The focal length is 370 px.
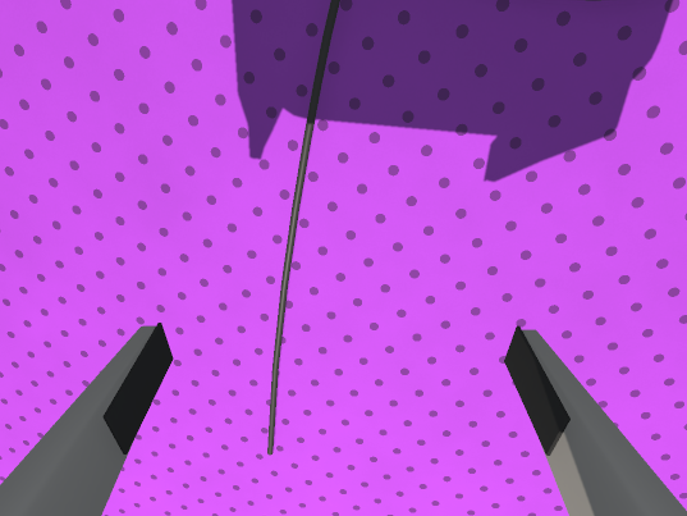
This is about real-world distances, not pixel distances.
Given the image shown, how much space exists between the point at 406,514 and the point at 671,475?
0.480ft

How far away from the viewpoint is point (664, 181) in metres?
0.145

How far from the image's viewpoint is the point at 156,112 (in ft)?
0.520

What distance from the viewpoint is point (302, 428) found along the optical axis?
0.722 feet

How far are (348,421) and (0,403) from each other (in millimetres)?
221

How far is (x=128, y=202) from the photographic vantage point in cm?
17.7

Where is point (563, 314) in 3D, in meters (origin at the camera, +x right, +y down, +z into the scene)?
(0.102, 0.026, 0.173)

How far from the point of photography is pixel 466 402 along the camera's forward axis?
0.653ft

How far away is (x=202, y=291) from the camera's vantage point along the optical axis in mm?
192

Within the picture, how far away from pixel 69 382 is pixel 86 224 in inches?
4.20

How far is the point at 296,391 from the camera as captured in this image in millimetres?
210

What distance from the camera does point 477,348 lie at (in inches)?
7.29

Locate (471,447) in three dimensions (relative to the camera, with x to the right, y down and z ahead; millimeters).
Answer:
(71, 104, 210)

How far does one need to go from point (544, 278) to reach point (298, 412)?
148 millimetres

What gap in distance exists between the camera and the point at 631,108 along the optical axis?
13.7 centimetres

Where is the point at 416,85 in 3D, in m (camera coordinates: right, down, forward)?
(0.028, -0.067, 0.142)
